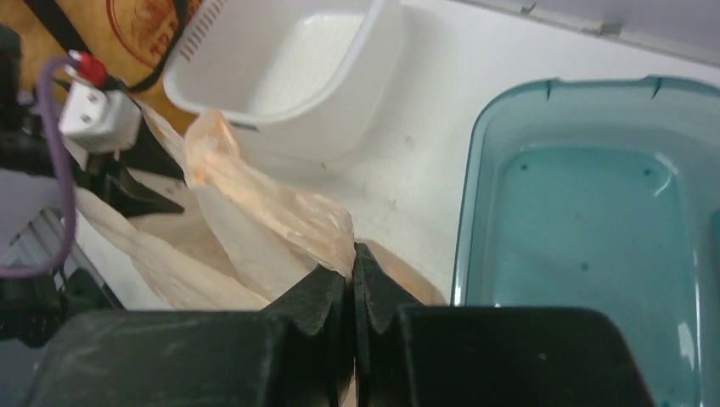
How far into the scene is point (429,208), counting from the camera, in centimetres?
~47.3 centimetres
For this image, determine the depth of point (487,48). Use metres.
~0.548 metres
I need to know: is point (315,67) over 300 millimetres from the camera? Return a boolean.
True
